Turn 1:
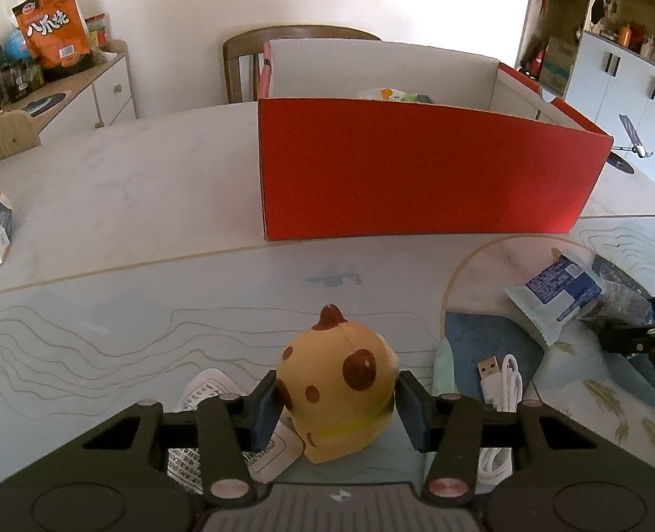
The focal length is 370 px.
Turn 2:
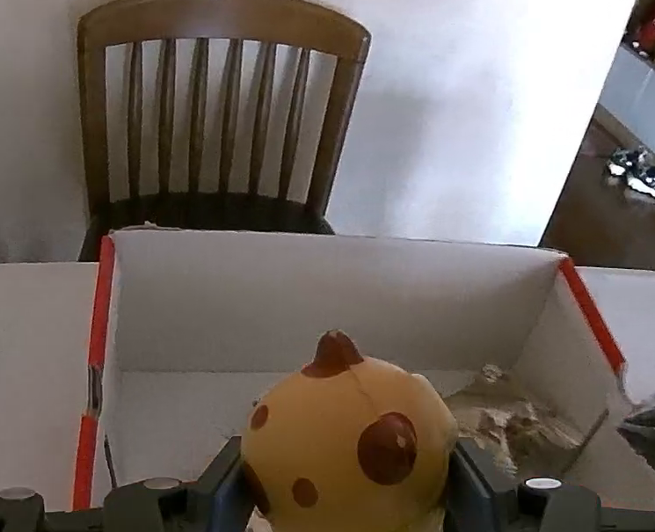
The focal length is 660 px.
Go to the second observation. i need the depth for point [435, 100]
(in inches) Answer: 46.8 inches
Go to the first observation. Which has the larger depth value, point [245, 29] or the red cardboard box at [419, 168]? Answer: point [245, 29]
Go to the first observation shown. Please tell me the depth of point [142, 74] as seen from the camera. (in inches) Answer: 35.6 inches
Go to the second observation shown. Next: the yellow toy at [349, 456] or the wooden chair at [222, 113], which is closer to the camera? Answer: the yellow toy
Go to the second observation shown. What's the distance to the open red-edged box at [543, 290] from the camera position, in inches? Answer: 16.1 inches
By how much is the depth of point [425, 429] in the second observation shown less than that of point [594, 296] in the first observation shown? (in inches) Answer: 4.3 inches
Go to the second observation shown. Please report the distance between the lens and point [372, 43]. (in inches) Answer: 42.6 inches
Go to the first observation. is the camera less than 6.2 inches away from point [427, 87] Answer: nope
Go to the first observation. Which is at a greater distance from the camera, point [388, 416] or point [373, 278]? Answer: point [373, 278]
